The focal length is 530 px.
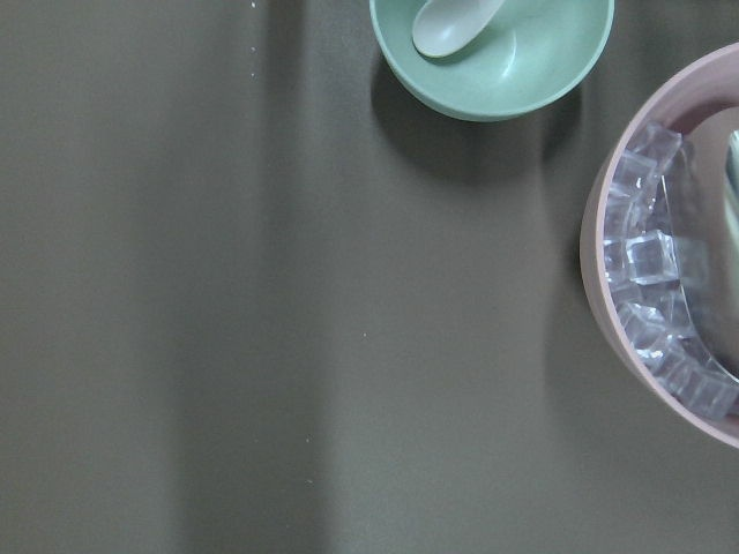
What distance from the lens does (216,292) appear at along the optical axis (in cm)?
33.9

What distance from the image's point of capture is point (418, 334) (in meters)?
0.338

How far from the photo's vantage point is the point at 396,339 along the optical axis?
33.8 centimetres

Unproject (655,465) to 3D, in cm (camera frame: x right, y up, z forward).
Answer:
(17.8, -11.9, 33.3)

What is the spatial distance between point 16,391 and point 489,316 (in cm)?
30.1

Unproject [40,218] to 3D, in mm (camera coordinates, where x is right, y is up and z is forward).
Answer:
(-211, 36, 342)

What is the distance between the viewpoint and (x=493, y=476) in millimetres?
333

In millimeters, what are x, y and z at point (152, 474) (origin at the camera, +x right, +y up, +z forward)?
(-135, -124, 332)

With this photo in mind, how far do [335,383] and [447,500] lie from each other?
100 mm

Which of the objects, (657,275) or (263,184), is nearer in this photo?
(657,275)

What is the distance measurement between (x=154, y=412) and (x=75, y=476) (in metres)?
0.062

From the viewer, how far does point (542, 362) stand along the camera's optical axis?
13.27 inches

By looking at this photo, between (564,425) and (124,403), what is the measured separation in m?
0.276

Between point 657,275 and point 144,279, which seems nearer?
point 657,275

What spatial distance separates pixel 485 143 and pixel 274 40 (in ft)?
0.504

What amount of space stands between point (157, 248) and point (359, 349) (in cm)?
14.4

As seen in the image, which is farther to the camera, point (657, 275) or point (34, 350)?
point (34, 350)

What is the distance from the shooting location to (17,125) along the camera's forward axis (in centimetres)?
34.5

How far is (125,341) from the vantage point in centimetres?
33.7

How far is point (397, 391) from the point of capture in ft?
1.102

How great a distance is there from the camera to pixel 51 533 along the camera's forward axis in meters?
0.329
